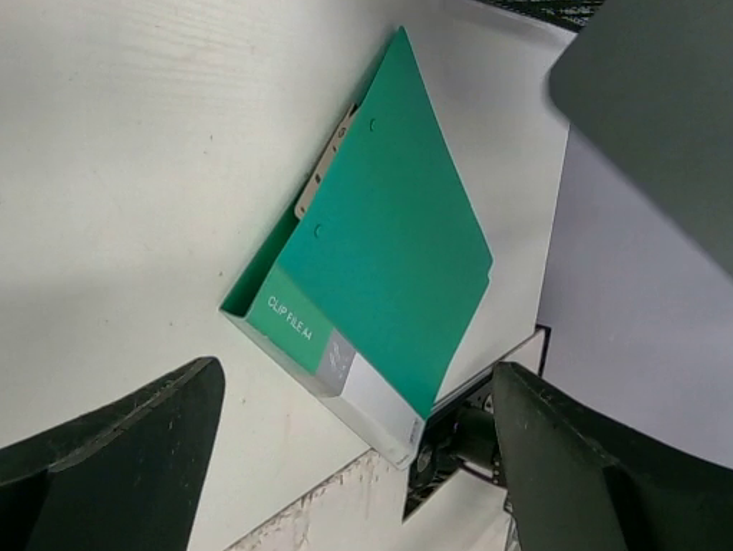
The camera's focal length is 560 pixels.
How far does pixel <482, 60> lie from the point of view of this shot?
~51.4 cm
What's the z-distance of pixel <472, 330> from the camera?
~62.9 cm
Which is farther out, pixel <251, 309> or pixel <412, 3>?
pixel <412, 3>
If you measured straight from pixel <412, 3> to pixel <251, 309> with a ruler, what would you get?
~25.2 cm
